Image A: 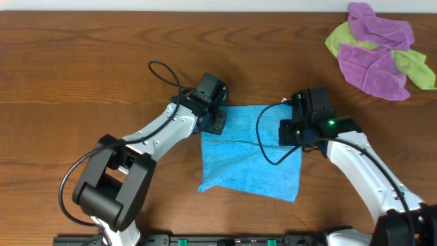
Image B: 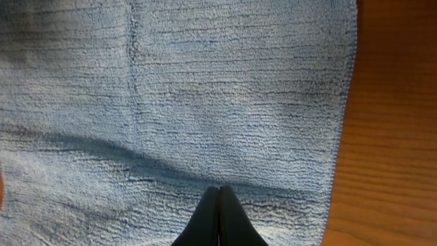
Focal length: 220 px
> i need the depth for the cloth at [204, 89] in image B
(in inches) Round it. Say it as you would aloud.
Six inches.
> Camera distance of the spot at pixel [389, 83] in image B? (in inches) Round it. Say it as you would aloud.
Five inches.
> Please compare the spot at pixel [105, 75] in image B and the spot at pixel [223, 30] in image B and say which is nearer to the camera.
The spot at pixel [223, 30] in image B.
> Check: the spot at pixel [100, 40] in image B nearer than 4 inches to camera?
No.
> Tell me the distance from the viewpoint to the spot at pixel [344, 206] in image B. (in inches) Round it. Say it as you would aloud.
Six inches.
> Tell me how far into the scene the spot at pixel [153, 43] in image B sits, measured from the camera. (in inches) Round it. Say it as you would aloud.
Six inches.
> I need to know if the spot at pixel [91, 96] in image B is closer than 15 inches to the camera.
Yes.
